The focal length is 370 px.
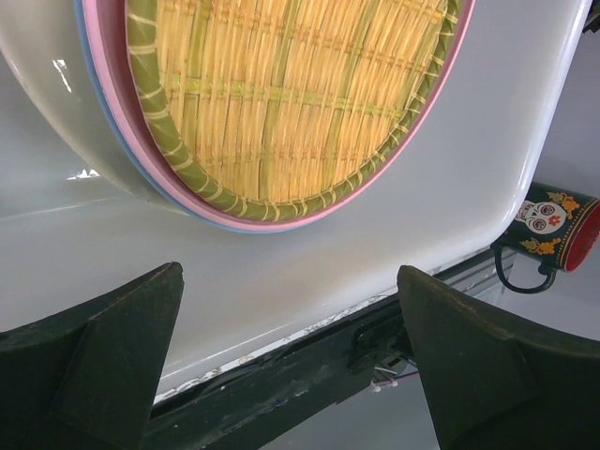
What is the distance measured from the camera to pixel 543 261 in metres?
0.485

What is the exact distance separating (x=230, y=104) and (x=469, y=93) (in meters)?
0.198

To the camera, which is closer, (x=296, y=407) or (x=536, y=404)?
(x=536, y=404)

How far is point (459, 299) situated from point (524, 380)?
0.036 metres

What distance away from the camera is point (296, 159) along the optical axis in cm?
19.3

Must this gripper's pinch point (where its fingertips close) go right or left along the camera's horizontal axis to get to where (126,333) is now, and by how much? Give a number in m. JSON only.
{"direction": "left", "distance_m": 0.045}

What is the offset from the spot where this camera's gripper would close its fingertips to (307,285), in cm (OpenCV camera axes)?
(0.9, 1.0, 3.3)

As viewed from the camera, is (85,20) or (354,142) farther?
(354,142)

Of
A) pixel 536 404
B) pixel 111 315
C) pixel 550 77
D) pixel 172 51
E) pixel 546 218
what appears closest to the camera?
pixel 536 404

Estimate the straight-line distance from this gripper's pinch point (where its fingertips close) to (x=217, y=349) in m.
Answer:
0.042

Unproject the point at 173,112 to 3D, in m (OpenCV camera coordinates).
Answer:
(-0.044, -0.042, 0.134)

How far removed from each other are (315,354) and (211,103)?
0.332m

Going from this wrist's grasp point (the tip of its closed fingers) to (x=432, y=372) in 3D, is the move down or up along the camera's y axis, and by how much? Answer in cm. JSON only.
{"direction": "down", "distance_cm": 2.6}

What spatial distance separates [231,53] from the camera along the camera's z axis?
0.467 ft

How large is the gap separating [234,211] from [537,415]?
0.135 meters

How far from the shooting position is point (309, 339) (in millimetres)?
401

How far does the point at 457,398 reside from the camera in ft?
0.314

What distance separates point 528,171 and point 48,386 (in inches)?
11.52

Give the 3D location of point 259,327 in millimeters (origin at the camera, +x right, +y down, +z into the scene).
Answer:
(-14, 43, 159)

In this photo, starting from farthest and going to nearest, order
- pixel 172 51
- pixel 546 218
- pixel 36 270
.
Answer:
pixel 546 218 → pixel 36 270 → pixel 172 51

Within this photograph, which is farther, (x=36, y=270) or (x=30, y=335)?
(x=36, y=270)

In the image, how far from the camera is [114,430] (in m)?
0.094

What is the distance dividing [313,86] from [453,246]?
135 mm

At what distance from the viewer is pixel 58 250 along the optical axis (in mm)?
201

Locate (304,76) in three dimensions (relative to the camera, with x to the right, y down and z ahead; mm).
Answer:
(6, -72, 174)

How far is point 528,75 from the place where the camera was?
0.239 m

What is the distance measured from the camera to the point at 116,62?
0.113m
